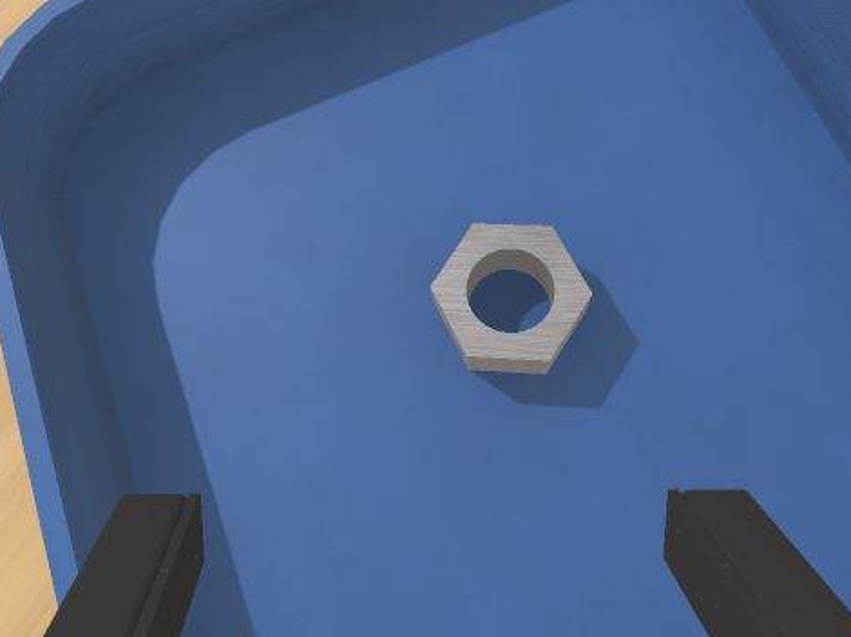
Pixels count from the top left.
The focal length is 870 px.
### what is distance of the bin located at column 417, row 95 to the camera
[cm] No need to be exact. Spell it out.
twenty-nine centimetres

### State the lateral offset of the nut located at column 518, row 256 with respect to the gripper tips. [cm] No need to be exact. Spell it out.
right by three centimetres

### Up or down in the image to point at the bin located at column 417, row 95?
up

